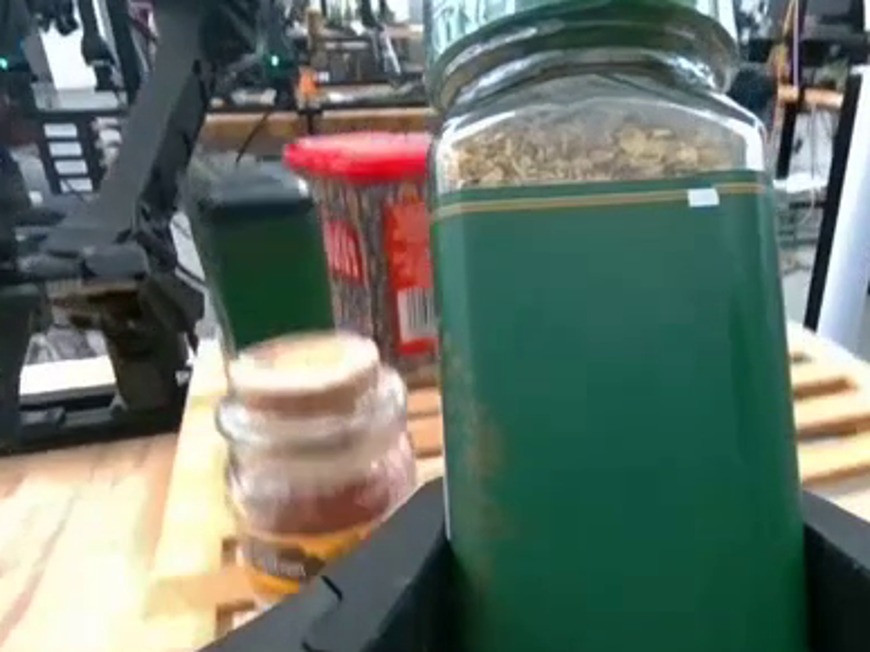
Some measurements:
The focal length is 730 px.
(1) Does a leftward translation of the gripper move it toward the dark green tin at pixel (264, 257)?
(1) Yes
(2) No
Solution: (1)
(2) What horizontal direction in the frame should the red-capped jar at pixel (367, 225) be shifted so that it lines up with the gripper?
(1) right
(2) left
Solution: (1)
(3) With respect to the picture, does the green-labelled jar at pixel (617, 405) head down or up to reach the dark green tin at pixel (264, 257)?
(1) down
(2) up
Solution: (2)
